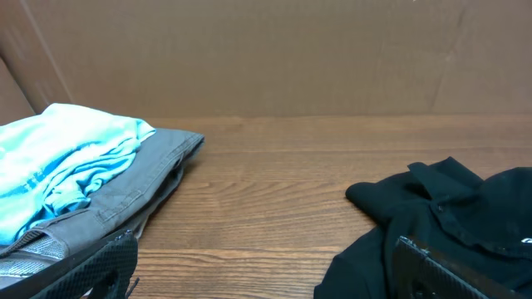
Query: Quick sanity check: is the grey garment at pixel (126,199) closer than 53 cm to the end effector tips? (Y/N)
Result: Y
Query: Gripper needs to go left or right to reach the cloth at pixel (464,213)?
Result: right
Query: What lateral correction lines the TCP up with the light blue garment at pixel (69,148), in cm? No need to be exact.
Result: left: 23
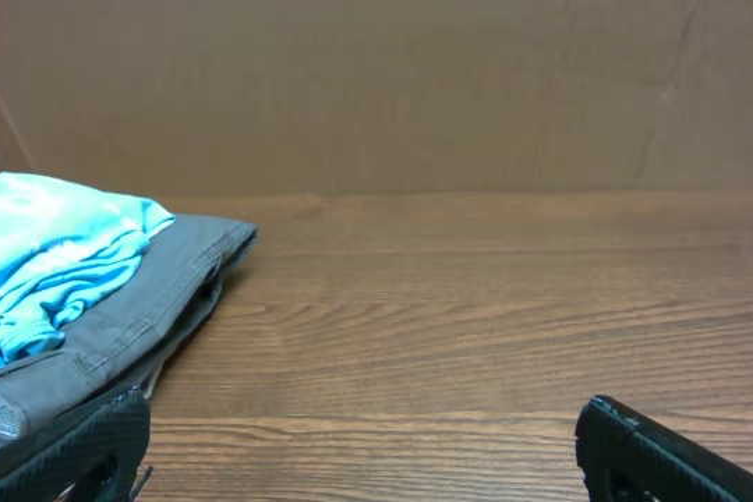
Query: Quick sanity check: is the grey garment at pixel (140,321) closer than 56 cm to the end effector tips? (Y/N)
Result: Y
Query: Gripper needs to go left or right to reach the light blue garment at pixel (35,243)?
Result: left
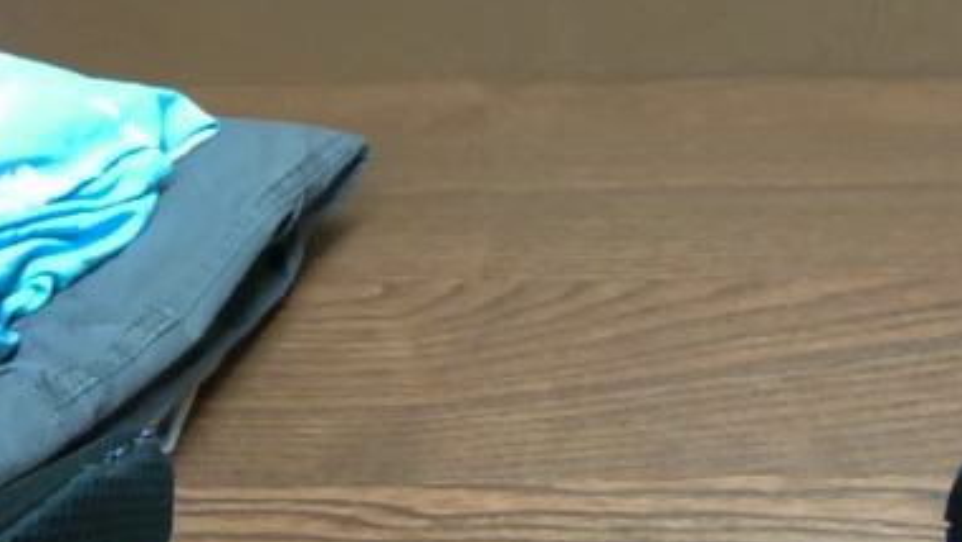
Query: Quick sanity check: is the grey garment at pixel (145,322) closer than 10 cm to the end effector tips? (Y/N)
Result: N
